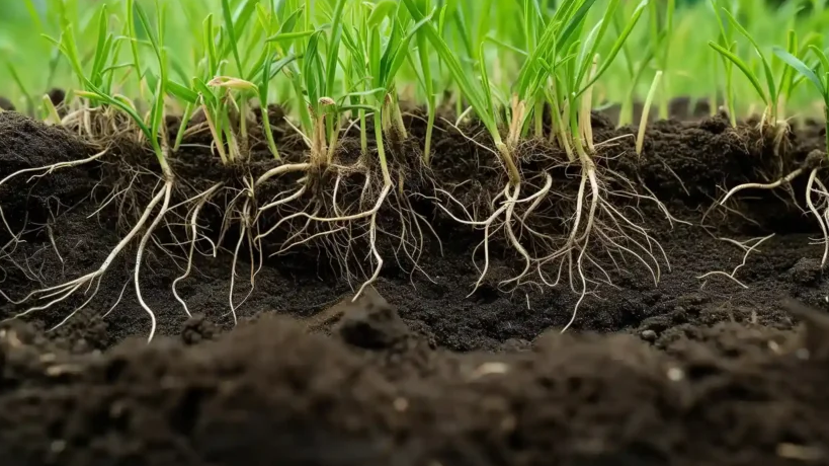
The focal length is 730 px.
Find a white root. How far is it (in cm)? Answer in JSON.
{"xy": [103, 268], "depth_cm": 21.8}
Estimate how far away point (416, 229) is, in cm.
23.7
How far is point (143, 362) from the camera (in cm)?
16.2
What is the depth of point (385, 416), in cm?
15.4
